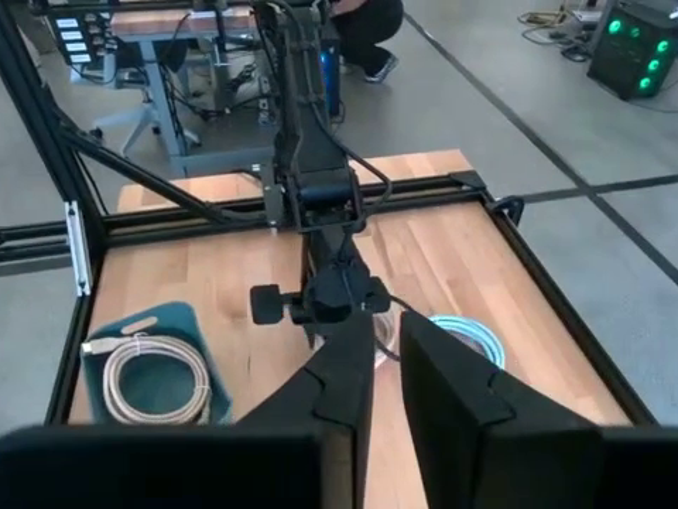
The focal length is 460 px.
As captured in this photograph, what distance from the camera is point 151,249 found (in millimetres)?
828

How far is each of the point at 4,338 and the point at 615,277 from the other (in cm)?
240.8

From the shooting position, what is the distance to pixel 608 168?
251.6 cm

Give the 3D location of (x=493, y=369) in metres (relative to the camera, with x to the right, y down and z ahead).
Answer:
(0.026, 0.019, 0.076)

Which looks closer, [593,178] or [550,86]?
[593,178]

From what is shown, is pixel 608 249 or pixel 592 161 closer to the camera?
pixel 608 249

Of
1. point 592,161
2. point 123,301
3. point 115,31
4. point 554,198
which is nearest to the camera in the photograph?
point 123,301

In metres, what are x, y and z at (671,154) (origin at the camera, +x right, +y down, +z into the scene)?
(1.944, -0.582, 2.621)

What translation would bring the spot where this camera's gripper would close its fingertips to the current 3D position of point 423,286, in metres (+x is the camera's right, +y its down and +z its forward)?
(0.128, 0.035, 0.655)

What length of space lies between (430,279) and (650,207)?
2.081m

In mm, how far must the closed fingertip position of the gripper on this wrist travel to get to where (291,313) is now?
505

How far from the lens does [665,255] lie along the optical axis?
2.015 meters

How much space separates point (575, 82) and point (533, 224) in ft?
5.926

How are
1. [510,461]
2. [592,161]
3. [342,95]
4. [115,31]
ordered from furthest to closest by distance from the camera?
[342,95] > [592,161] > [115,31] > [510,461]

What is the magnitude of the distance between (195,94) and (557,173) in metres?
2.108

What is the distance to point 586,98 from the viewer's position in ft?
10.362

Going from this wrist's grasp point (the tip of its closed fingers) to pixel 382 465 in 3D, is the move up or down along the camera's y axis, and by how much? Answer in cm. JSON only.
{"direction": "down", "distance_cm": 23.8}

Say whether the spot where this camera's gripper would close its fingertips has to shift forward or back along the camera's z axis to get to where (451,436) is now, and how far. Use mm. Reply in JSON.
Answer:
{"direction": "back", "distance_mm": 37}

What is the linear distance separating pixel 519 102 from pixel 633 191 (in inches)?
42.17

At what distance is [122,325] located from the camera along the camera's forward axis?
61.7 centimetres

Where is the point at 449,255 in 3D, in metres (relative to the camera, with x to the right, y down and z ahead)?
(0.198, 0.001, 0.817)

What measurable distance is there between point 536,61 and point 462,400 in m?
4.171

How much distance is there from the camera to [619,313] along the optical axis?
1.776 metres

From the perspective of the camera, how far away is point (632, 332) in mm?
1708

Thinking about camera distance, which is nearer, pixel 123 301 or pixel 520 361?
pixel 520 361

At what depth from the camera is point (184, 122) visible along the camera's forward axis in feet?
8.216

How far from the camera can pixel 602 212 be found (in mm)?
2235
